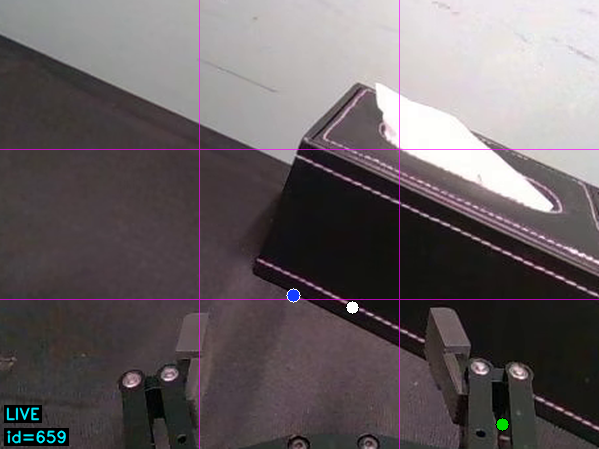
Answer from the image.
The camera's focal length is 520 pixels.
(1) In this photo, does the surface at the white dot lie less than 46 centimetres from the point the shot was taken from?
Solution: yes
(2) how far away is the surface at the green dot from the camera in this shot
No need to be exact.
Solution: about 15 centimetres
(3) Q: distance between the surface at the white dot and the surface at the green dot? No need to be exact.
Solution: about 16 centimetres
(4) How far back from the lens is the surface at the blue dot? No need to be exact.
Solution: about 31 centimetres
